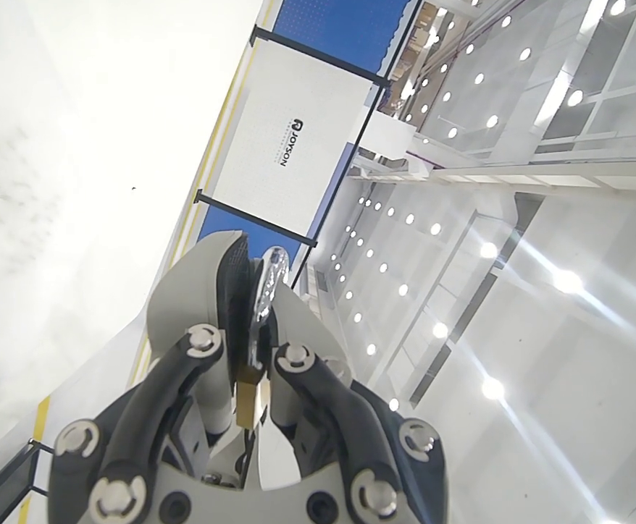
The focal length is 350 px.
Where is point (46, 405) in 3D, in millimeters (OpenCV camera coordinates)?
(-1643, 884, 1811)

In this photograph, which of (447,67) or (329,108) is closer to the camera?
(329,108)

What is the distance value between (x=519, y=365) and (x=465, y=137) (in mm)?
6558

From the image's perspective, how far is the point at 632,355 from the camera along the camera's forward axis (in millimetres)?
6372

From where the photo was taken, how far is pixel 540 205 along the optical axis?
9.00 meters

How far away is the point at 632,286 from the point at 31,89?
8.78 metres

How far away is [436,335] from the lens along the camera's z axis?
9738mm

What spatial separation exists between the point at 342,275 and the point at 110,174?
12.83 metres

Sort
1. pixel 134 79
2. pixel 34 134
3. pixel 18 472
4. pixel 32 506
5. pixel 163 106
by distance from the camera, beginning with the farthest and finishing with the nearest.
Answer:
1. pixel 32 506
2. pixel 18 472
3. pixel 163 106
4. pixel 134 79
5. pixel 34 134

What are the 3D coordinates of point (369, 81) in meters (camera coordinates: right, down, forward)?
(0.410, -1.467, 2.921)

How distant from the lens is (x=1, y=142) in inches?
6.55

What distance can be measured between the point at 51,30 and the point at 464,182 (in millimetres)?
11805

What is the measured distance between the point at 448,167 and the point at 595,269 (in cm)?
478.2

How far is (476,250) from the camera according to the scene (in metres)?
9.85

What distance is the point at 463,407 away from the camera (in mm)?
8513

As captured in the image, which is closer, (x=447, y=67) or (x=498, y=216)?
(x=498, y=216)

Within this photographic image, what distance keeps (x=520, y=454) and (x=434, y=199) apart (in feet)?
23.42

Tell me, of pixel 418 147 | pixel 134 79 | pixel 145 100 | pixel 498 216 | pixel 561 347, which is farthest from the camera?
pixel 418 147

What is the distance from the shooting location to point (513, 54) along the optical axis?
34.591ft

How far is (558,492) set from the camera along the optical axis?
6501 mm

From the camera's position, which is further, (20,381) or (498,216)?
(498,216)

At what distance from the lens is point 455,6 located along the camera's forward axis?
11950 millimetres

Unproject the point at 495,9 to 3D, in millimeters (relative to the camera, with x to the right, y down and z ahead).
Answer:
(5459, -7775, 11312)
